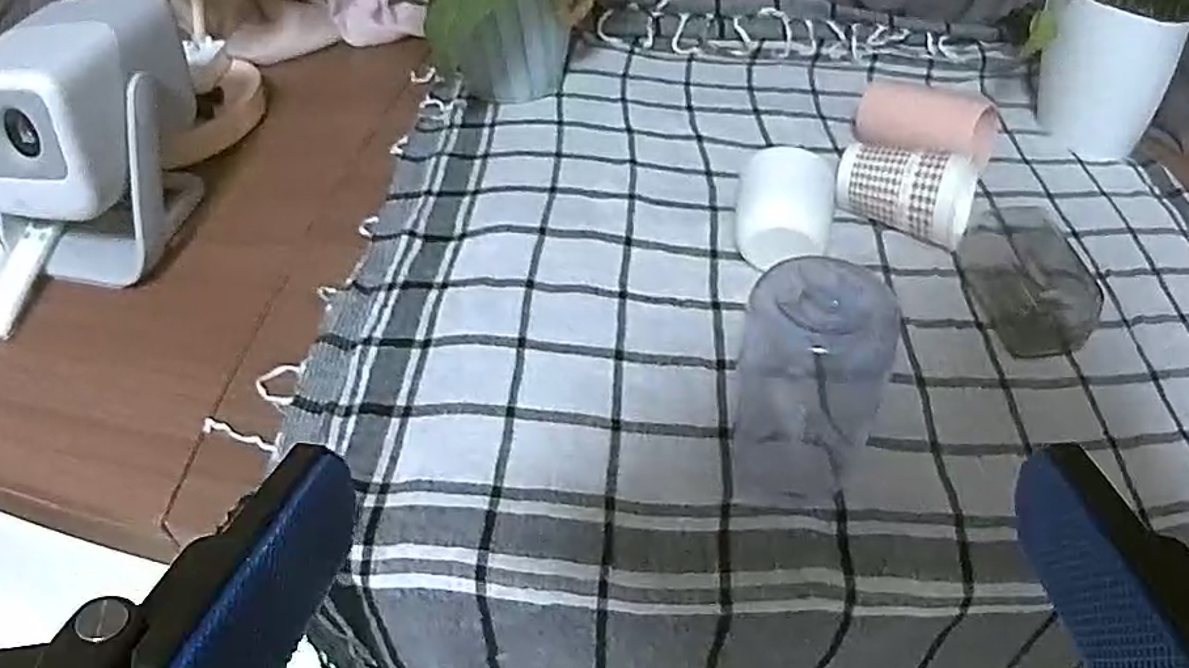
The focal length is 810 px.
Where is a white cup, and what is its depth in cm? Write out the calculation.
Position in the image: (787, 204)
Opposite edges: (737, 206), (835, 211)
Size in pixels = √((835 - 737)² + (211 - 206)²) = 98 px
Physical size ≈ 6.4 cm
Distance = focal length · physical size / size in pixels = 810 · 6.4 / 98 = 52.9 cm
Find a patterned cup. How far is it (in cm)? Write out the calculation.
Position in the image: (908, 187)
Opposite edges: (896, 230), (914, 151)
Size in pixels = √((914 - 896)² + (230 - 151)²) = 81 px
Physical size ≈ 5.7 cm
Distance = focal length · physical size / size in pixels = 810 · 5.7 / 81 = 57.0 cm
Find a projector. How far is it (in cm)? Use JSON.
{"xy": [67, 119], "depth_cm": 39.3}
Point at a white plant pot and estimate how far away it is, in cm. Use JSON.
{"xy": [1108, 80], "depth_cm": 63.4}
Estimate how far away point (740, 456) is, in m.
0.412
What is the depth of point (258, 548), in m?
0.078
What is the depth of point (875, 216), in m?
0.571
